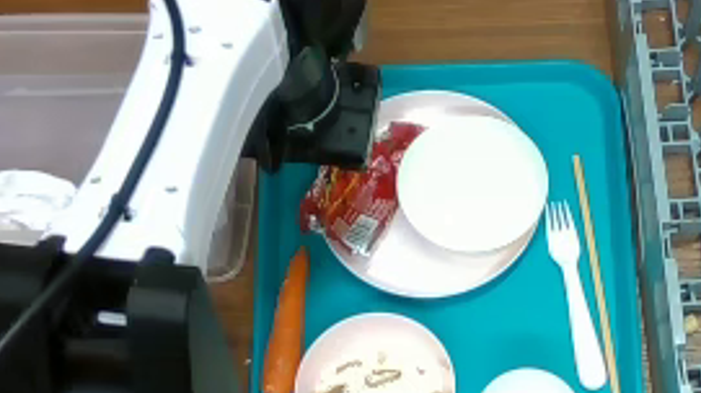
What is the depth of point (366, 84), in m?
0.796
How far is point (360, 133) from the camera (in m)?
0.785
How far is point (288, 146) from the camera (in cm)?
78.4
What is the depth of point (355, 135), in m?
0.785
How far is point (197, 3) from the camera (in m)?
0.590
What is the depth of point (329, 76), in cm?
75.5
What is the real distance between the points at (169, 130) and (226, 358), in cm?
10.8
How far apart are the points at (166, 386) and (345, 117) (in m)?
0.327
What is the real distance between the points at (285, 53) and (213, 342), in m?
0.182
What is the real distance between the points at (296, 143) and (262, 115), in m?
0.035
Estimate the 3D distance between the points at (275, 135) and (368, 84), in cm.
7.1
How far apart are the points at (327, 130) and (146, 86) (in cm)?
23.2
